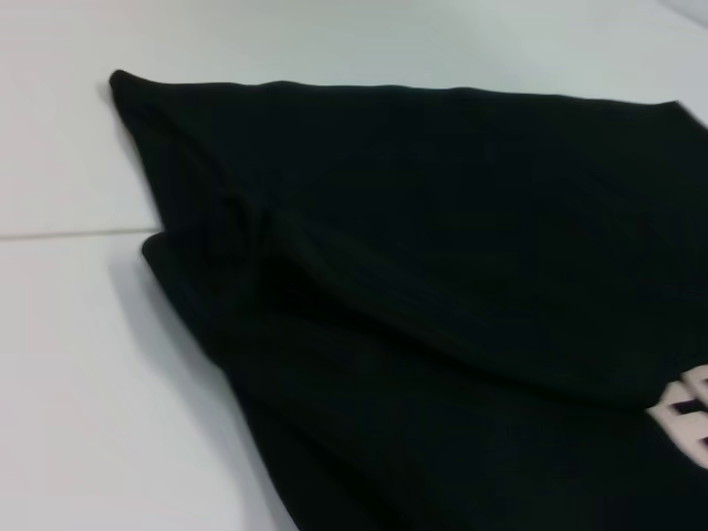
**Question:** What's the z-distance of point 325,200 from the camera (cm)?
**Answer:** 38.0 cm.

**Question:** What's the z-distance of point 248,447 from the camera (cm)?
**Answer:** 24.6 cm.

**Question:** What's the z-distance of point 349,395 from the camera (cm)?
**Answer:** 26.7 cm.

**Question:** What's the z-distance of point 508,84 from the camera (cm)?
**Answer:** 60.2 cm.

